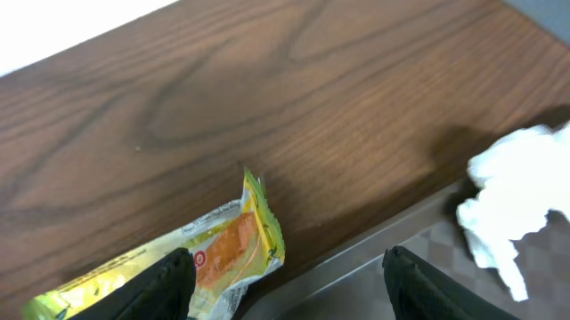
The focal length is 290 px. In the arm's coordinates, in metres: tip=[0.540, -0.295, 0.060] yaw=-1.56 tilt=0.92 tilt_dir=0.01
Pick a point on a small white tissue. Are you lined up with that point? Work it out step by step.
Small white tissue: at (519, 172)
Where the gripper would land if lowered straight down: (284, 277)
Gap right in the picture: about 0.108 m
Gap up in the picture: about 0.043 m
Picture right, in the arm's axes = (cos(yaw), sin(yaw)) = (cos(-1.56), sin(-1.56)) = (0.011, -1.000)
Picture up, in the arm's axes = (-sin(yaw), cos(yaw)) = (1.000, 0.011)
Move = gap right * picture right + gap up * picture up = 0.108 * (0.011, -1.000) + 0.043 * (1.000, 0.011) = (0.044, -0.108) m
Goal = tip + move = (0.540, -0.295) + (0.044, -0.108) = (0.584, -0.403) m
Distance to move = sqrt(0.044^2 + (-0.108)^2) = 0.117 m
Lined up (within 0.02 m)? 0.117 >= 0.02, so no
